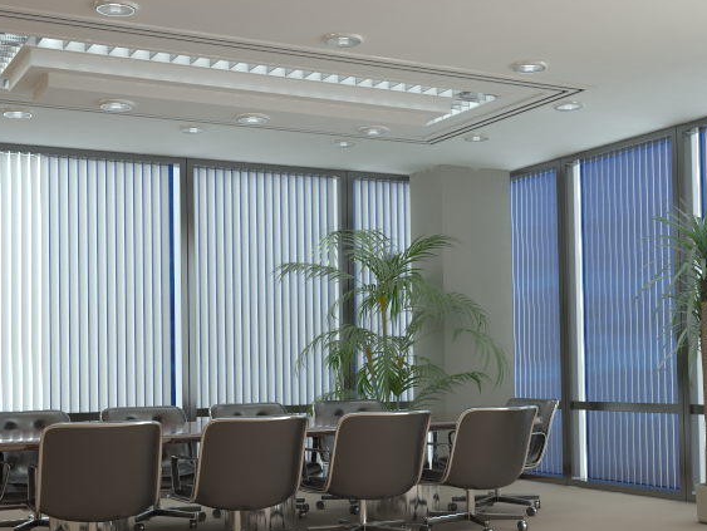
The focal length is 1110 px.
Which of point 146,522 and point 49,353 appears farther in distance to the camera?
point 49,353

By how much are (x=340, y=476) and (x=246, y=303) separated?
3928mm

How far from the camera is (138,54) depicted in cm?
694

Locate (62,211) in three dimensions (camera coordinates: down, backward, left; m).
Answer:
(-0.46, -9.65, 2.50)

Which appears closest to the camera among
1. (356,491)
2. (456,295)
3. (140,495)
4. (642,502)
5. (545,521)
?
(140,495)

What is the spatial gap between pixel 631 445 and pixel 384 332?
2.39 metres

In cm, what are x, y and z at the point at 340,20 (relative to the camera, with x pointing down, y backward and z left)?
(-135, -622, 7)

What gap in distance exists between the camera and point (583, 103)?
8.20 metres

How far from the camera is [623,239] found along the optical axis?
9718 millimetres

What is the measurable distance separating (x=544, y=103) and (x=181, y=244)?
11.9ft

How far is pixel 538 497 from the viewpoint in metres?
8.46

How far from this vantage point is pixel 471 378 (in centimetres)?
995

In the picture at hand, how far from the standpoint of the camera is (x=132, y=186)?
9980 millimetres

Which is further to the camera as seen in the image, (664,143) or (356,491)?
(664,143)

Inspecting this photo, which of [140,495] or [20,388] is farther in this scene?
[20,388]

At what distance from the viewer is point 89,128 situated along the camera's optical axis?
8.88m

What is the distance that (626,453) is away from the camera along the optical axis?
31.4 ft

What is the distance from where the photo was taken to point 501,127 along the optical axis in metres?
8.99

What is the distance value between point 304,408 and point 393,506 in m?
2.76

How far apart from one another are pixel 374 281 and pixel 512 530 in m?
4.07

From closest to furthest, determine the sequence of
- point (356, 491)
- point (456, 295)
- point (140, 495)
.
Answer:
point (140, 495) → point (356, 491) → point (456, 295)

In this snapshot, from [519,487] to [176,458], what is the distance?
4268 mm

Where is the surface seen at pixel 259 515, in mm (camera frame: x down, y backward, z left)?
(1654, -7265, 623)
